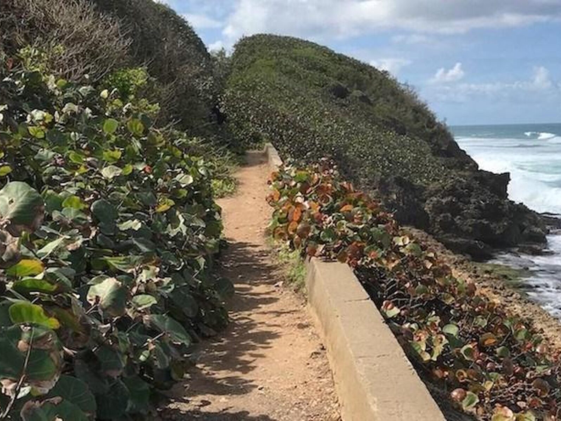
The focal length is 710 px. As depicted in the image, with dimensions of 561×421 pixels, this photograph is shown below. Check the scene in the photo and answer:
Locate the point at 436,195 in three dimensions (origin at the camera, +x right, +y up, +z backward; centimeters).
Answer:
(428, 41, -1951)

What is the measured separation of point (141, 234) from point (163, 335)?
3.67 feet

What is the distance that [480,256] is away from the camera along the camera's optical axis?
17597 mm

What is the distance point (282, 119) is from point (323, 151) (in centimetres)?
216

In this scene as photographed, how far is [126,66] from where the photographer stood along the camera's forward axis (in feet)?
41.8

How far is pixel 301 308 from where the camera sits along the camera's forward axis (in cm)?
537

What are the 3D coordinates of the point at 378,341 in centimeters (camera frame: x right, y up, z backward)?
(52, -69, -373)

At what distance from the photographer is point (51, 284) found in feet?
7.13

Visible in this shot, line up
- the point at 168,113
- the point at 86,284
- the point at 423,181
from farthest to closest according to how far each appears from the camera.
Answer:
the point at 423,181 → the point at 168,113 → the point at 86,284

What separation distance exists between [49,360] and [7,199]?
798 millimetres

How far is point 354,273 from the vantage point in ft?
17.0

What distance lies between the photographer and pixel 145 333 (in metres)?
2.97

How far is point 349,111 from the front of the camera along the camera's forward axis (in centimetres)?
2769

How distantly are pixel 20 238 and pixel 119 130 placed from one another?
386 cm

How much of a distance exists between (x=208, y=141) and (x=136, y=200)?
1162 cm

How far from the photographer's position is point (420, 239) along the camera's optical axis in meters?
14.9

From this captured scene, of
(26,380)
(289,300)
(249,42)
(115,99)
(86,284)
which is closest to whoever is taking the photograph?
(26,380)

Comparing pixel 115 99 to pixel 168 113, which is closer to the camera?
pixel 115 99

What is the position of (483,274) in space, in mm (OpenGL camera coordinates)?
(4245, -1337, -14837)

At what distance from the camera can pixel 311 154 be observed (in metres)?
18.4

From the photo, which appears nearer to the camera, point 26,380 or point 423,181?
point 26,380

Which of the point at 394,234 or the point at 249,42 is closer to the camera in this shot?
the point at 394,234

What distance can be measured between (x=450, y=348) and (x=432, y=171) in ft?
59.2
